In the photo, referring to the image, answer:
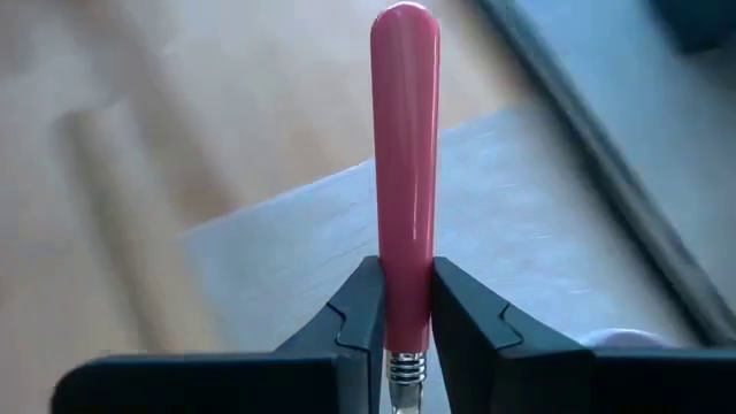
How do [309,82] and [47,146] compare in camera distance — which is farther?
[309,82]

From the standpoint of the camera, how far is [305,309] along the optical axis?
0.258m

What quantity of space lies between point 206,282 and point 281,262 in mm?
50

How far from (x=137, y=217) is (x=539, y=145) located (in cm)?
35.7

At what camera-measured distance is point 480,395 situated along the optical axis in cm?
6.6

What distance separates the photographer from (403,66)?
83mm

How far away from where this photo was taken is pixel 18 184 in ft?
0.780

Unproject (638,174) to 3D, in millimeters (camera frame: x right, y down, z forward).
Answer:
(275, -35, 386)

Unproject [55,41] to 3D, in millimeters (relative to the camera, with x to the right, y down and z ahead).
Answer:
(-240, -124, 278)

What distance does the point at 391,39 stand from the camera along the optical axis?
8.2cm

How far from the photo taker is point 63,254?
0.757 feet

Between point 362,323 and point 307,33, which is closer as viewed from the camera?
point 362,323

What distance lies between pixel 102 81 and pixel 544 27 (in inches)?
17.59

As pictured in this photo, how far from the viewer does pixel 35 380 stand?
0.206 m

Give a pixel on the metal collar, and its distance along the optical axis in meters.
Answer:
[403,368], 0.100 meters

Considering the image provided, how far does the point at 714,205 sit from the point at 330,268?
0.428 m

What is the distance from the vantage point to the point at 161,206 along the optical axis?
25.7 centimetres

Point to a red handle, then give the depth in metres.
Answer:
(403,161), 0.088 metres

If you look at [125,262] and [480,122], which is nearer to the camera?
[125,262]
